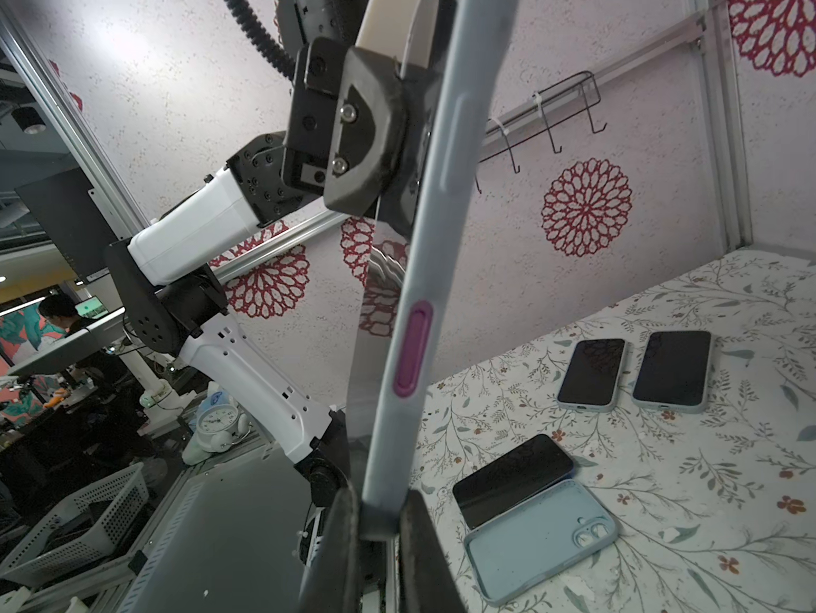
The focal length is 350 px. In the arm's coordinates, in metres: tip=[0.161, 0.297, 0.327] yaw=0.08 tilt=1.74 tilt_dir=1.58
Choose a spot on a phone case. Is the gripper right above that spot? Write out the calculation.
Phone case: pixel (558, 527)
Going straight down, the gripper lands: below the image
Offset right in the image ≈ 0.076 m
Offset up in the image ≈ 0.225 m
Image right, in the arm's axes = (cos(yaw), sin(yaw)) = (cos(0.08), sin(0.08)) = (0.997, 0.080)
Image up, in the arm's axes = (-sin(yaw), cos(yaw)) = (-0.080, 0.997)
Move = offset right × image right + offset up × image up = 0.076 × (0.997, 0.080) + 0.225 × (-0.080, 0.997) = (0.058, 0.230) m
New position = tip + move = (0.161, 0.297) + (0.058, 0.230) = (0.219, 0.527) m
Length of the move = √(0.058² + 0.230²) = 0.237 m
Lined up (within 0.02 m)? 0.237 ≥ 0.02, so no
